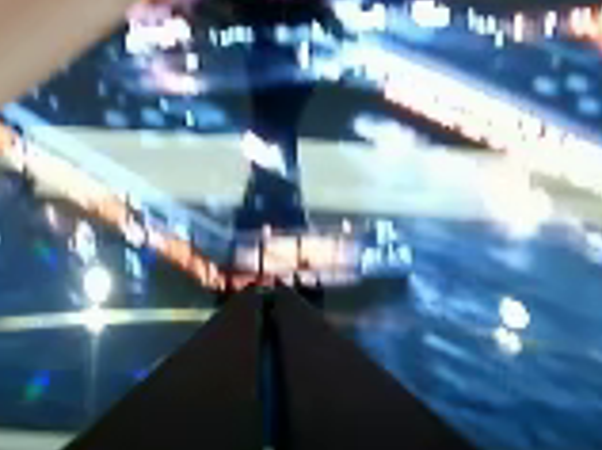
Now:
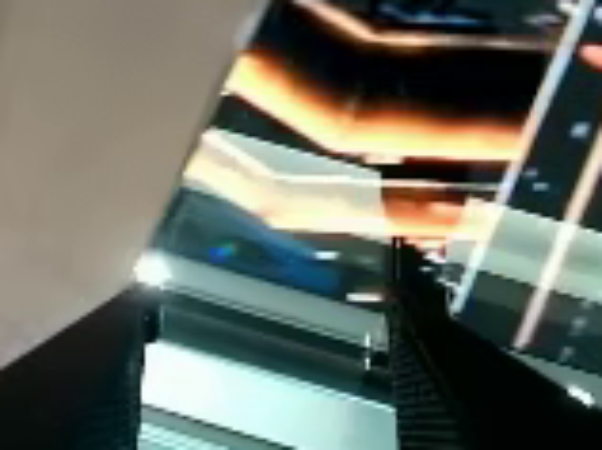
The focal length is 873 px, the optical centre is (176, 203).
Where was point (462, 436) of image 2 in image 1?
on the gripper
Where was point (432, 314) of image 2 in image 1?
on the gripper
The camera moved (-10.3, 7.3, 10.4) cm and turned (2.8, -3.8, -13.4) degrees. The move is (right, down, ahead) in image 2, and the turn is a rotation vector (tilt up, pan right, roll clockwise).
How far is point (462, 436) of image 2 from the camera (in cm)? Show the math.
Match in image 1: it moves with the camera, so can't triangulate
Estimated depth ≈ 12.3 cm
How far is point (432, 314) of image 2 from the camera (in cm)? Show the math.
Match in image 1: it moves with the camera, so can't triangulate
Estimated depth ≈ 15.1 cm
